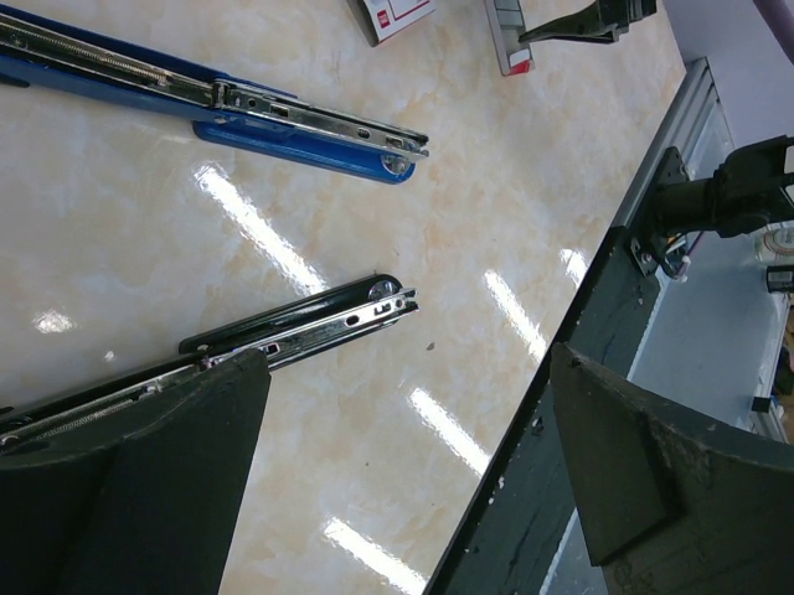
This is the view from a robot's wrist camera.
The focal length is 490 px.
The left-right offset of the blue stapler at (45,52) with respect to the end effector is 15.2 cm left.
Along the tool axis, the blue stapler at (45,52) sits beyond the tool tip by 12.5 cm.
